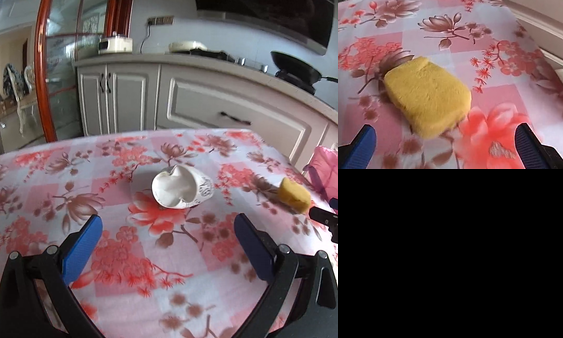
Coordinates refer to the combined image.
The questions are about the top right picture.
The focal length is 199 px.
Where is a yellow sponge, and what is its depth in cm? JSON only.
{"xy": [427, 94], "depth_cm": 14.8}
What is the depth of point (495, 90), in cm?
18.8
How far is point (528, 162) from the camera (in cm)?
9.4
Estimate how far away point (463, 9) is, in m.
0.296
